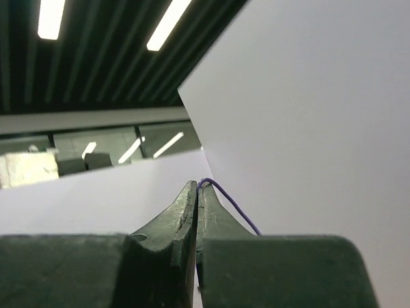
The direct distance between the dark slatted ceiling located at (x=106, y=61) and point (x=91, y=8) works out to 3.0 feet.
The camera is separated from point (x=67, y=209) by 2.5 feet.
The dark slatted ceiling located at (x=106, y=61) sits 13.3 feet from the camera.
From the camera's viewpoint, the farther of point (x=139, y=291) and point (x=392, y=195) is point (x=392, y=195).
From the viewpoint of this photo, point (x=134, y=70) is 14.3 feet away.
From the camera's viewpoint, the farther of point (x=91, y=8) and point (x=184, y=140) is point (x=184, y=140).
